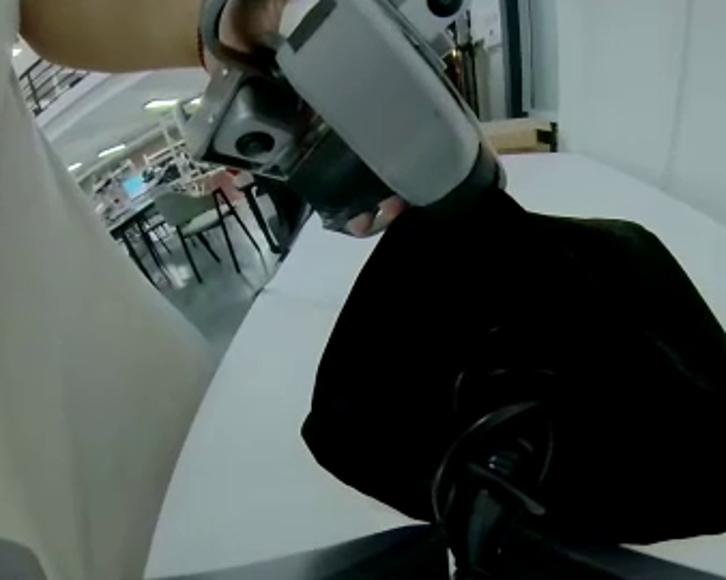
Operator: how far away is pixel [181, 267] from the camera in this shot
A. 2220.3cm
B. 633.1cm
C. 1185.6cm
D. 338.1cm
Robot: D
Operator: How far from the camera would you say pixel [312, 336] is?
A. 28.2cm
B. 13.4cm
Robot: A
Operator: Nearer to camera: pixel [705, 546], or pixel [288, 346]?
A. pixel [288, 346]
B. pixel [705, 546]
Robot: B
Operator: Give me the range from the camera to pixel [531, 91].
A. 97.9cm
B. 149.5cm
C. 64.1cm
Robot: B
Operator: Let me know the depth of pixel [641, 99].
A. 21.2cm
B. 4.4cm
C. 46.5cm
D. 9.7cm
Robot: C
